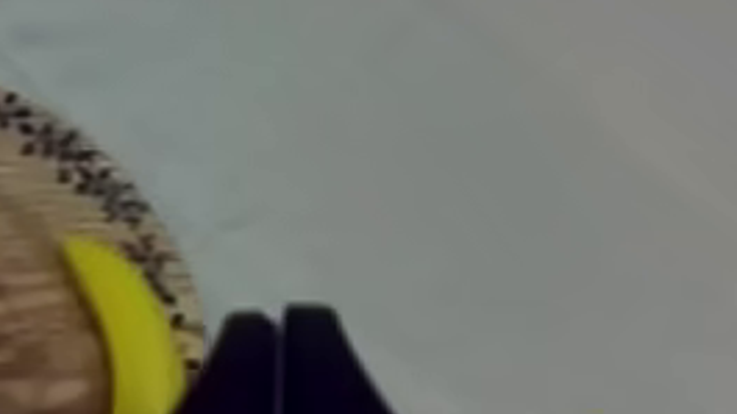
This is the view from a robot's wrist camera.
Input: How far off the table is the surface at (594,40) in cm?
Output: It's 3.6 cm up.
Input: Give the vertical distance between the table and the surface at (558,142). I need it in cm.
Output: It's 0.0 cm up.
